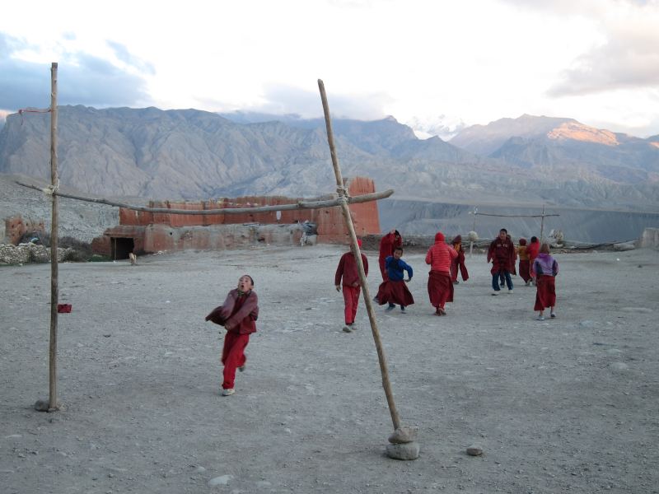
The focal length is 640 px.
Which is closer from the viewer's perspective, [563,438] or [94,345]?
[563,438]

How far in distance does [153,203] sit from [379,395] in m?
20.5

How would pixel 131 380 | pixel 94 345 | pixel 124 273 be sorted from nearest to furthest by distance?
pixel 131 380 < pixel 94 345 < pixel 124 273

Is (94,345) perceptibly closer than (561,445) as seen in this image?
No

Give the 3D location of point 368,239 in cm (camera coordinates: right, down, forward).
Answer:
(147, -29, 2417)

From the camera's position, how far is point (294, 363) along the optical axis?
706cm

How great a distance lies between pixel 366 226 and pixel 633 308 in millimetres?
15962

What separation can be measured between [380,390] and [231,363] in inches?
55.6

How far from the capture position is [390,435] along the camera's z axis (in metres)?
4.53

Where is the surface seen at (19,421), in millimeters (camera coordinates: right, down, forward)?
(-2434, 1368, 5039)

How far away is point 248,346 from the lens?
25.8ft

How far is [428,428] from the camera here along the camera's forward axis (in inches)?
196

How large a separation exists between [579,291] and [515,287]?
163cm

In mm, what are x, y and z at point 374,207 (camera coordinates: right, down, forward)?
(1842, -1639, 26344)

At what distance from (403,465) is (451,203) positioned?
73146 mm

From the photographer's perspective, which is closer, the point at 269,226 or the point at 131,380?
the point at 131,380

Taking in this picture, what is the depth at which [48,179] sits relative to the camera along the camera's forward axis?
203ft

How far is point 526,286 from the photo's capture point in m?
13.8

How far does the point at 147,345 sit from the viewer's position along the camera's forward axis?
25.5 ft

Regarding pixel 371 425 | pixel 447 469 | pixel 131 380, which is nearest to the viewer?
pixel 447 469

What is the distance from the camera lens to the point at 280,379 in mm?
6406

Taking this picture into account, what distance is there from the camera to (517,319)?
9.60 metres

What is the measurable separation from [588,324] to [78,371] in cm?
651
